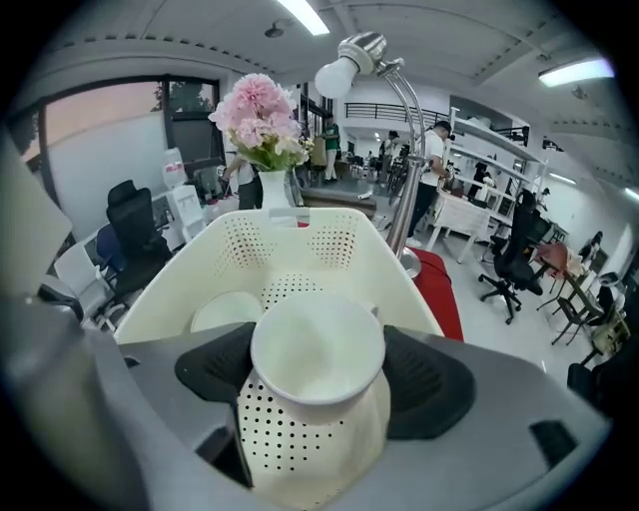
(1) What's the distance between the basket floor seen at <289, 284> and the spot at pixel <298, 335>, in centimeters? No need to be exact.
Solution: I'd say 21 cm.
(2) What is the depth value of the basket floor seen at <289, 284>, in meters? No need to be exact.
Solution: That's 0.29 m.
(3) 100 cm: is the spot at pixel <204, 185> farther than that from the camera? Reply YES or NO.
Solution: YES.
